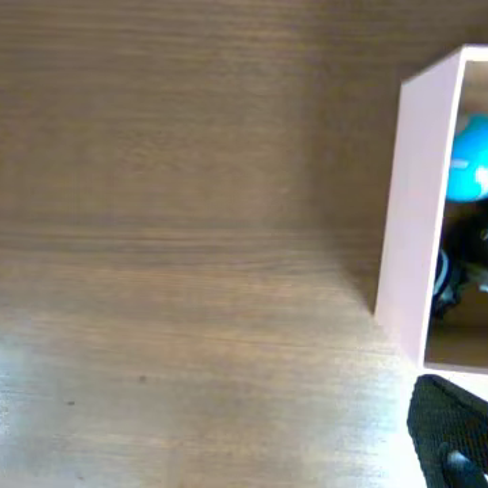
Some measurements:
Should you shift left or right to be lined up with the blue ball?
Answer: right
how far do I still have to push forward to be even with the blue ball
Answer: approximately 20.7 cm
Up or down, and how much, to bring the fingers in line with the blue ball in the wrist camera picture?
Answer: up 0.8 cm
